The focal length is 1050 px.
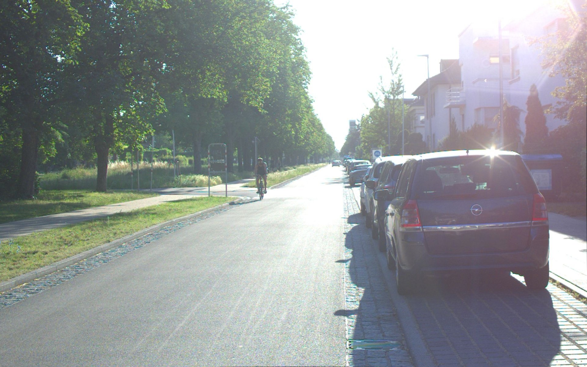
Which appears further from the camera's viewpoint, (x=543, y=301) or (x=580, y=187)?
(x=580, y=187)

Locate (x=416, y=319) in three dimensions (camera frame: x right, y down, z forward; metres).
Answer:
(1.24, 1.38, 10.43)

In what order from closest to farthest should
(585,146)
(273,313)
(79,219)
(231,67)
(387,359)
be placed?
(387,359), (273,313), (79,219), (585,146), (231,67)

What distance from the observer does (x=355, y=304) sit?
38.6 feet

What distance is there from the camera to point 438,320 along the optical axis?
34.0ft

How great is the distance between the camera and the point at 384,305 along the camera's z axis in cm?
1169

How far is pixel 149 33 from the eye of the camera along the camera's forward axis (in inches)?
1427

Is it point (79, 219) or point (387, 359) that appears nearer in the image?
point (387, 359)

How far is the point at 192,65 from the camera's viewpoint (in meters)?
41.3

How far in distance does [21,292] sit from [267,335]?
189 inches

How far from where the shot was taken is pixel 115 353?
8.70 meters

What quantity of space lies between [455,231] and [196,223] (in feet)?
53.2

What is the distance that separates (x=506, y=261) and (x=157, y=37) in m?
31.4

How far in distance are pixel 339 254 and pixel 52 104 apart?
17.5 metres

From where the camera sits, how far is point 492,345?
8847 millimetres

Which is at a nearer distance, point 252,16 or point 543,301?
point 543,301

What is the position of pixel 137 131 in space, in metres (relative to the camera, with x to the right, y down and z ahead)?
(-6.50, -2.05, 44.24)

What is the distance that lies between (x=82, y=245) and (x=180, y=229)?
5068mm

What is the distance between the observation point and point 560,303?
11.2m

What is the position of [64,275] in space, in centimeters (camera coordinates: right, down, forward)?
(-332, 139, 1532)

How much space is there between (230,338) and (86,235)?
12671 mm

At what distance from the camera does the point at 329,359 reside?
8.51m

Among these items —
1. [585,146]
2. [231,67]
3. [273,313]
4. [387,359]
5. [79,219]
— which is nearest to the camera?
[387,359]
